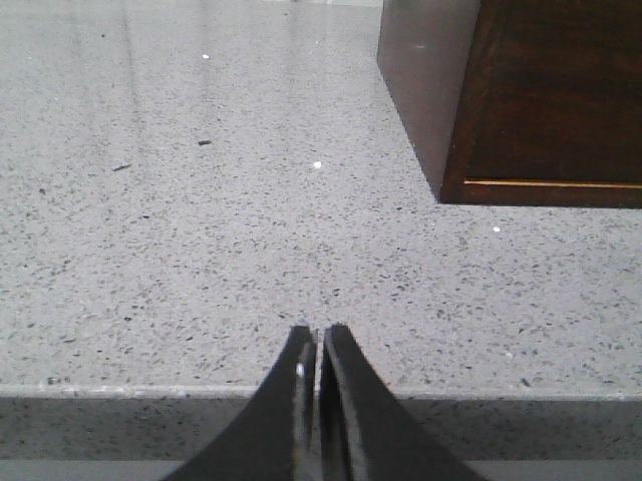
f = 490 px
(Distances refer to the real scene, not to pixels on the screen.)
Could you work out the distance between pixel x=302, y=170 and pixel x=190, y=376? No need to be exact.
15 cm
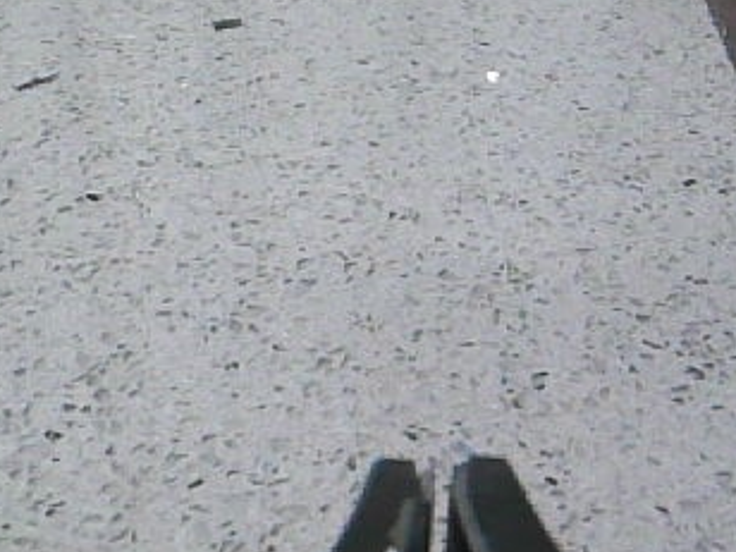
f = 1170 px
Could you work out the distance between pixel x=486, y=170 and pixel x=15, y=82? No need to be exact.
12 cm
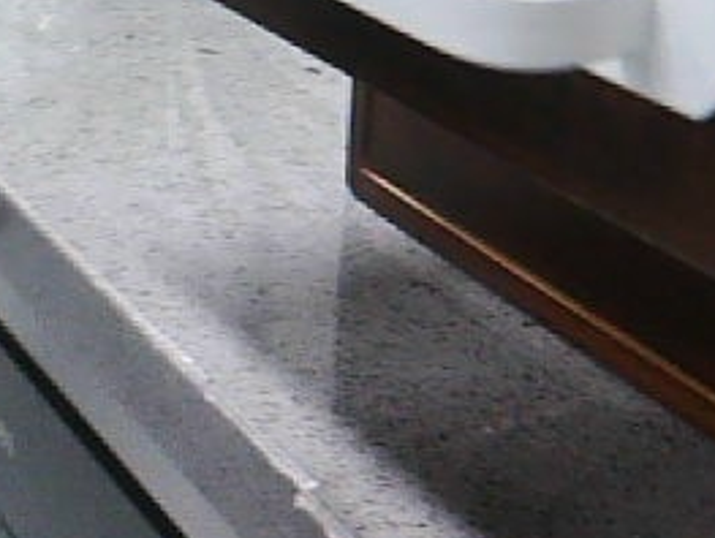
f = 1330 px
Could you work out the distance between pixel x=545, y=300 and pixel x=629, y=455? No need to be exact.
8 cm
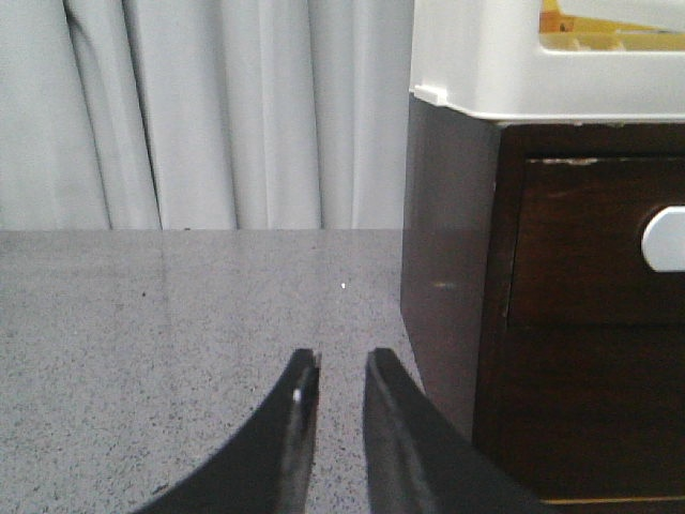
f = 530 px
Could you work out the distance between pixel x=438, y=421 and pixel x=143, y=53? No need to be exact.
69 cm
